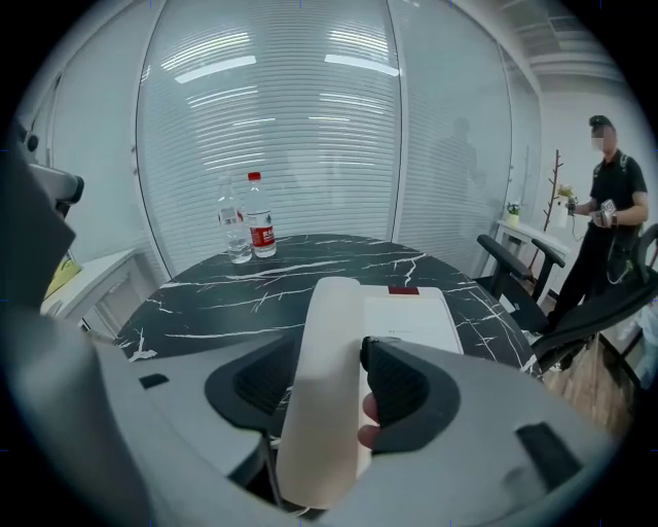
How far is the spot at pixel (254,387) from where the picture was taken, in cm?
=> 5.4 cm.
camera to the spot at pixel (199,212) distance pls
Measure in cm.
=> 49.0 cm.
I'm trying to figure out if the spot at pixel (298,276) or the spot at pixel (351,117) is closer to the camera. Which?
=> The spot at pixel (298,276).
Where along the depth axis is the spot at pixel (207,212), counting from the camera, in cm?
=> 49.8 cm.
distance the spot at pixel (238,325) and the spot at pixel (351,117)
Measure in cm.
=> 69.6 cm.
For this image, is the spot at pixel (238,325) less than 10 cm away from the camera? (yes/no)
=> No.
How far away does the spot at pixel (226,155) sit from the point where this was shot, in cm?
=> 42.7 cm.
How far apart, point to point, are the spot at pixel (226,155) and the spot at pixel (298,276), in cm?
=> 51.0 cm.
